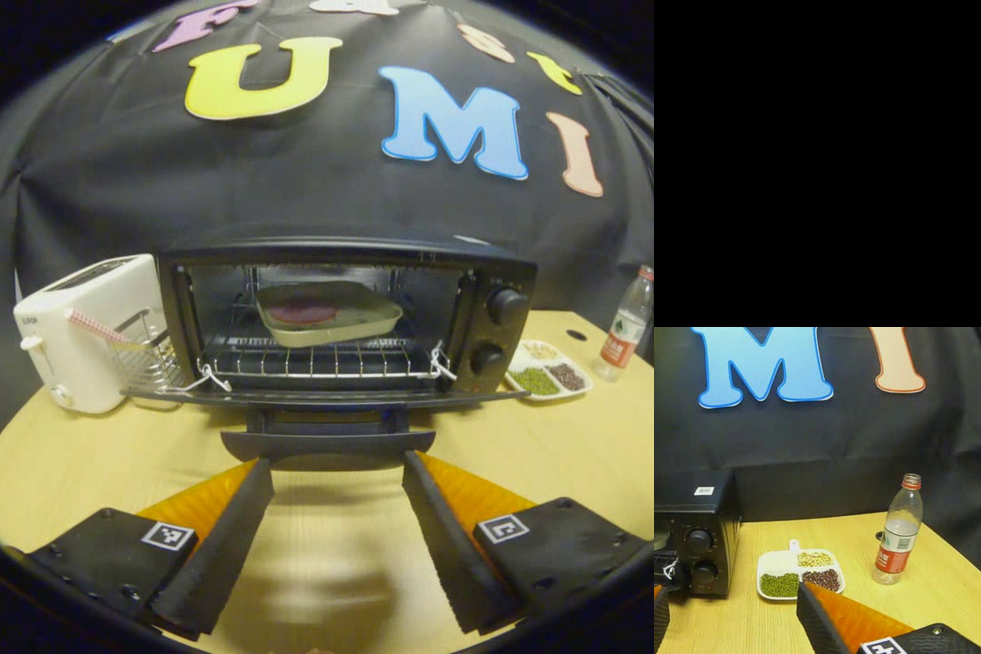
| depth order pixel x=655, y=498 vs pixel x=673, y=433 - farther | pixel x=673, y=433 |
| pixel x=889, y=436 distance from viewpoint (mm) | 688 |
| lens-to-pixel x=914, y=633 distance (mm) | 83 |
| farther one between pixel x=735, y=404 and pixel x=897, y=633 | pixel x=735, y=404 |
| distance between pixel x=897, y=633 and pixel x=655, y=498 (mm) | 412 |
